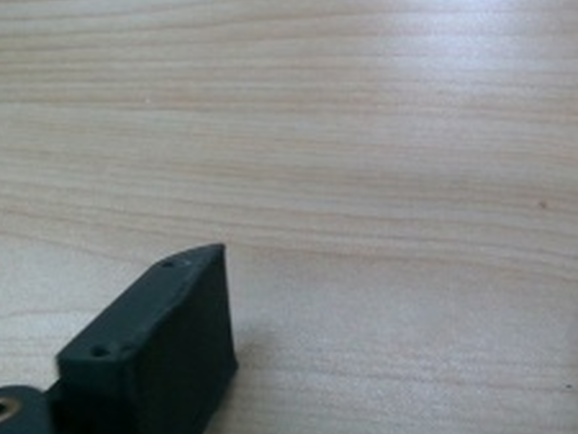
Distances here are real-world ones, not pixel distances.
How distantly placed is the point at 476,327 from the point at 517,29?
91 mm

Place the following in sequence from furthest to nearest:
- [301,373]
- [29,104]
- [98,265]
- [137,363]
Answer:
[29,104], [98,265], [301,373], [137,363]

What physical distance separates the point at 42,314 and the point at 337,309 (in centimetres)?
5.8

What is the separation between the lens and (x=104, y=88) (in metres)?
0.155

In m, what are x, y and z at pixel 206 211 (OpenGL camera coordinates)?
(-0.017, 0.001, -0.128)

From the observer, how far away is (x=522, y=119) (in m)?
0.130

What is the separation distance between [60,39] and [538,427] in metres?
0.157

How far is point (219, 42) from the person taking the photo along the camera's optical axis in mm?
160

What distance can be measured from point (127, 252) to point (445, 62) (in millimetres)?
91

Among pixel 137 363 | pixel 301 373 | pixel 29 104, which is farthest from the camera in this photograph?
pixel 29 104

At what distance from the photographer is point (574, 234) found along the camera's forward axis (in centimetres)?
11.0

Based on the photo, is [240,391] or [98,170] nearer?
[240,391]

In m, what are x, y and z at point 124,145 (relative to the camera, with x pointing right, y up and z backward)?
(-0.038, 0.017, -0.142)

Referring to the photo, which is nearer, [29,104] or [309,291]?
[309,291]

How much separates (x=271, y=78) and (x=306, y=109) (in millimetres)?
15

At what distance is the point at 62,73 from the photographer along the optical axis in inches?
6.34

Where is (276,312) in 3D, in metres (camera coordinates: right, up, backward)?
(-0.002, -0.019, -0.111)

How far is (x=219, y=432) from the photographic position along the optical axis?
9.9cm

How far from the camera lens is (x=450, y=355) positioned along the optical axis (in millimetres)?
100

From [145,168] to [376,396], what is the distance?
0.076 metres

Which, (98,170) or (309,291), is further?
(98,170)

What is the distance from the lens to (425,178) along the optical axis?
12.4cm

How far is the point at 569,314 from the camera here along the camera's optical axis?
3.94 inches
